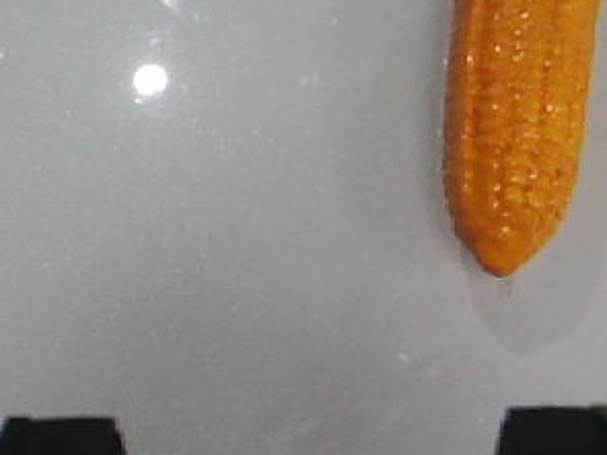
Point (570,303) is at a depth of 29.9 centimetres.
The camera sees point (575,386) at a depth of 28.9 centimetres.
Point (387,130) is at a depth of 32.4 centimetres.
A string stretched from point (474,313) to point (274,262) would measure 6.1 centimetres.
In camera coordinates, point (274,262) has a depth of 30.8 centimetres.
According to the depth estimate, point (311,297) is 30.3 centimetres from the camera.
